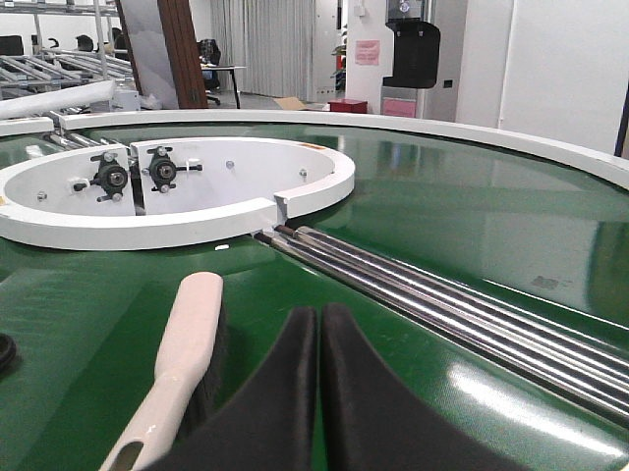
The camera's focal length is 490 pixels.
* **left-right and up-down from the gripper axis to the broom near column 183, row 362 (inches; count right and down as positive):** [-3.3, 5.1]
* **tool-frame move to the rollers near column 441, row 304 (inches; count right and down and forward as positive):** [5.3, 7.5, 13.1]
